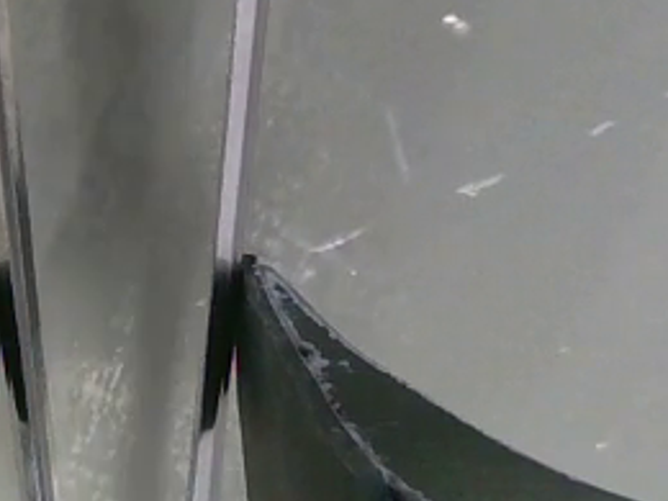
Determine whether point 507,376 is located at a distance greater than 40 cm from the camera. Yes or no?
Answer: no
How far would I have to move to get from point 476,168 to point 646,427 in a straight line?
Answer: 6.5 cm
Quick one: depth of point 646,427?
Answer: 21.0 cm
Along the viewing direction, how far away is point 476,168?
Answer: 18.2 cm
